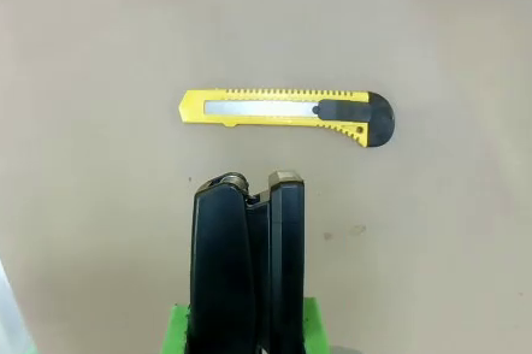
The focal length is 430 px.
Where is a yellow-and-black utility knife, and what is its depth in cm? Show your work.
Position in the image: (360, 114)
Edge pixels: (179, 111), (393, 120)
Apparent size = √((393 - 179)² + (120 - 111)²) = 214 px
Actual size ≈ 14.7 cm
Distance = focal length · actual size / apparent size = 430 · 14.7 / 214 = 29.5 cm
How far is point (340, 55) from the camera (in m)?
0.282
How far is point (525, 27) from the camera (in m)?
0.263
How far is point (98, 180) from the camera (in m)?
0.313
